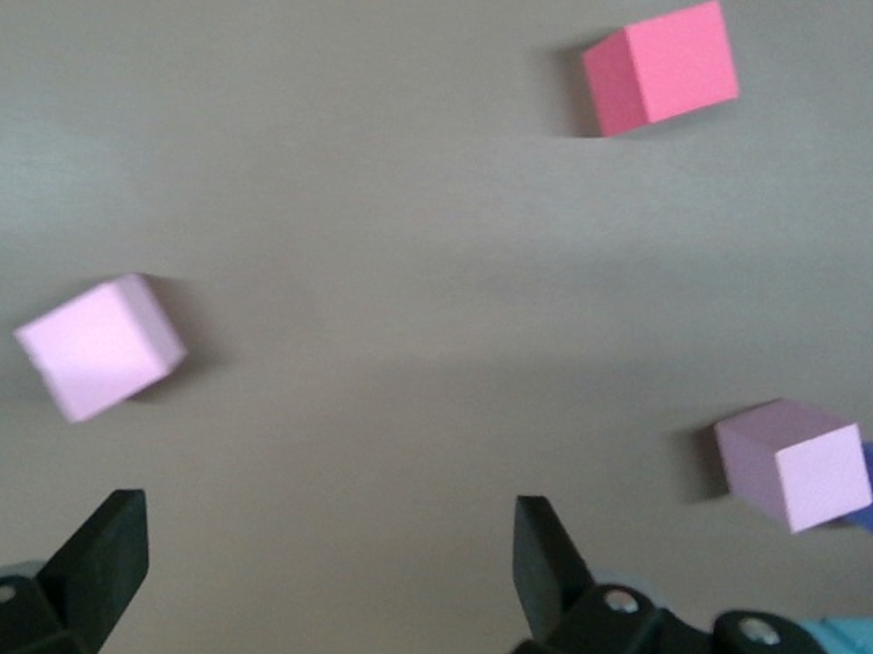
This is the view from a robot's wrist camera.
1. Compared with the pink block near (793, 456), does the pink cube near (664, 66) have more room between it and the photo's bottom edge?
yes
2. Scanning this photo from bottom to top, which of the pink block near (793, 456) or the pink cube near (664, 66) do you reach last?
the pink cube
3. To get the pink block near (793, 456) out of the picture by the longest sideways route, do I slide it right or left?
left
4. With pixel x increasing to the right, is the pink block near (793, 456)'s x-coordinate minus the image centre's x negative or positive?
positive
